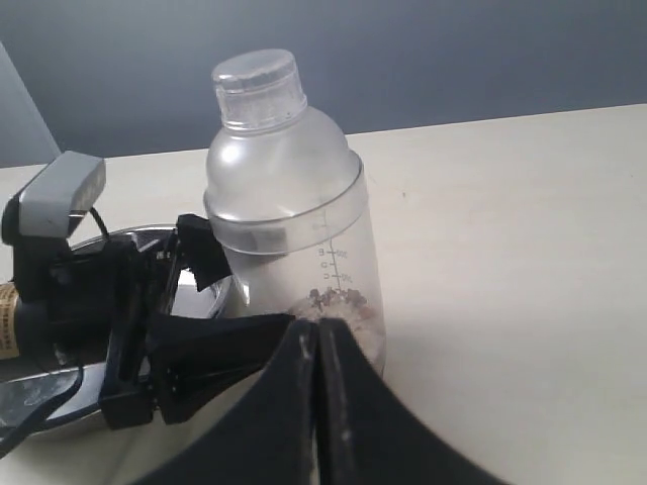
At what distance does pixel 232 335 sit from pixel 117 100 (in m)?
0.91

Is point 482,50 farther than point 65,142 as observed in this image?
No

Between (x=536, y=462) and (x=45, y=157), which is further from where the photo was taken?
(x=45, y=157)

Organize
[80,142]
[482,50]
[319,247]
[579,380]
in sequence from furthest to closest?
[80,142] > [482,50] > [579,380] > [319,247]

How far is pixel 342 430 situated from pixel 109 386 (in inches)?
7.12

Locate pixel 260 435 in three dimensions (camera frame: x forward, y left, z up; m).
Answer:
(0.070, 0.009, -0.030)

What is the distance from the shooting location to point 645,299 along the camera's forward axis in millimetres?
335

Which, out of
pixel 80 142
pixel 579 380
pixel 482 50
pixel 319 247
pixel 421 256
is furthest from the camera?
pixel 80 142

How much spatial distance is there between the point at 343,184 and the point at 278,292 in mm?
62

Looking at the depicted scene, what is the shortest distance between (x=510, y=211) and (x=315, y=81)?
519 millimetres

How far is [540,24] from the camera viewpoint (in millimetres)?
738

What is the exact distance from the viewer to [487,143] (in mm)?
551

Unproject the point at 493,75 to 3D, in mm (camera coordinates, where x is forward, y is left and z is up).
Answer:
(798, -273, 234)

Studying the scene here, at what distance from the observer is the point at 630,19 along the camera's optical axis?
2.318ft

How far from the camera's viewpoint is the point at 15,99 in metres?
1.03

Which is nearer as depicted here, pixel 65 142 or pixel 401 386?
pixel 401 386

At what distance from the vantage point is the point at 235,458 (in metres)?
0.06

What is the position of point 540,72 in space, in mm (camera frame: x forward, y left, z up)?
(779, -338, 233)

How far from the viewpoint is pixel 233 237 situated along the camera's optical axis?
22.4cm

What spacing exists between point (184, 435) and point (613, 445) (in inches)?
9.61

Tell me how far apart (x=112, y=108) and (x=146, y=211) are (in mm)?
555

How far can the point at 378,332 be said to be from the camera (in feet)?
0.93

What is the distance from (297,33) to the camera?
0.82m
